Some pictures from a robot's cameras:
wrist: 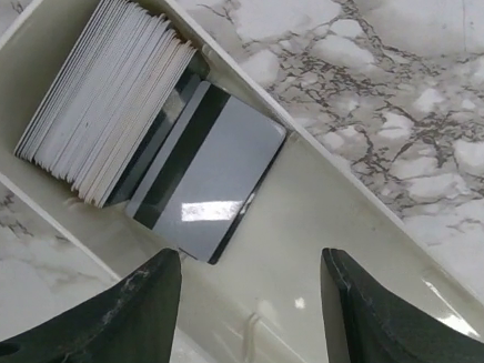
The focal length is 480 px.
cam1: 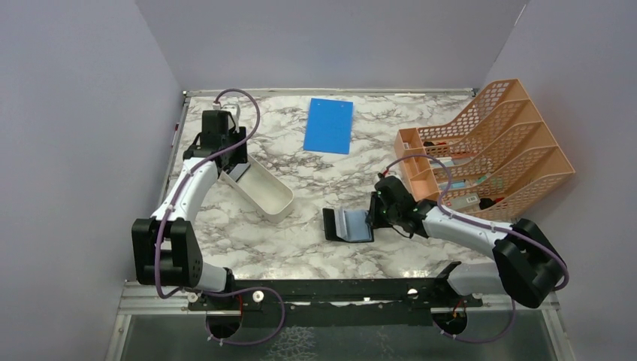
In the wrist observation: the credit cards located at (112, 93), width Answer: Roughly 0.114 metres
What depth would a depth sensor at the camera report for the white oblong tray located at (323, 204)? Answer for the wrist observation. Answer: Roughly 0.277 metres
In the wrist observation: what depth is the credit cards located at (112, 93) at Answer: Roughly 0.214 metres
